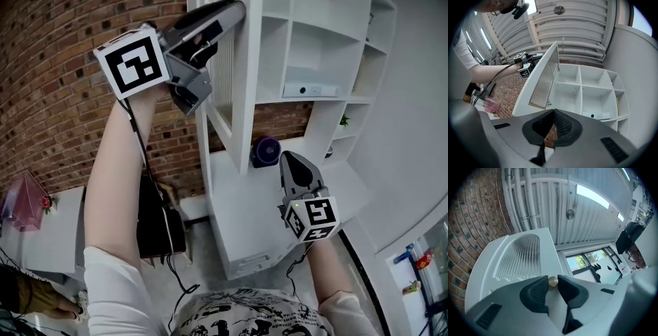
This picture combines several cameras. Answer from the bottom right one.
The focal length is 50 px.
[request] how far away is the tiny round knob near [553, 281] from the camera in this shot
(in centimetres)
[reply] 9.9 centimetres.
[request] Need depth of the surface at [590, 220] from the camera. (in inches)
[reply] 54.6 inches.
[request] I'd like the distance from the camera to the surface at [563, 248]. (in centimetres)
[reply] 184.7 centimetres.
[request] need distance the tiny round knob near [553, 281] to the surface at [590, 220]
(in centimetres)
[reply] 218.0 centimetres.
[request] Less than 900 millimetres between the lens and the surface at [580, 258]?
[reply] No.
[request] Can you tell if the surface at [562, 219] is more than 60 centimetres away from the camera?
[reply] Yes.
